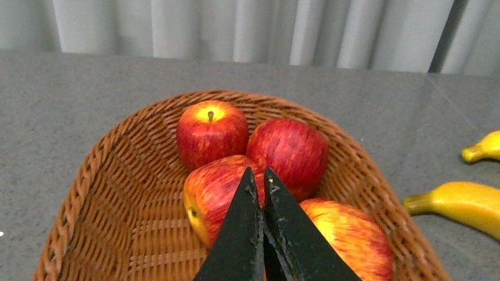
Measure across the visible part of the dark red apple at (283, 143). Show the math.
Actual size ~ 6.6 cm
Opposite edges: (261, 124), (322, 177)
Apparent size = sqrt((322 - 261)**2 + (177 - 124)**2) = 81 px
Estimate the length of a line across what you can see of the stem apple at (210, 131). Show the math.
Actual size ~ 6.4 cm
Opposite edges: (177, 142), (246, 120)
Apparent size = sqrt((246 - 177)**2 + (142 - 120)**2) = 72 px
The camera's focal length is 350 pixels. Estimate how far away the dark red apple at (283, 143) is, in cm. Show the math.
Depth = focal length * actual size / apparent size = 350 * 6.6 / 81 = 28.5 cm
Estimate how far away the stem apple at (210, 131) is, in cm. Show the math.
Depth = focal length * actual size / apparent size = 350 * 6.4 / 72 = 31.1 cm
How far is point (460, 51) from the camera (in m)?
0.590
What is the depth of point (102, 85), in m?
0.519
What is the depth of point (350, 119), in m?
0.467
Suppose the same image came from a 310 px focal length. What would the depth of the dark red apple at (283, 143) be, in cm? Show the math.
Depth = focal length * actual size / apparent size = 310 * 6.6 / 81 = 25.3 cm
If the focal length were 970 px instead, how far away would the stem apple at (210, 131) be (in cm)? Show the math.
Depth = focal length * actual size / apparent size = 970 * 6.4 / 72 = 86.2 cm
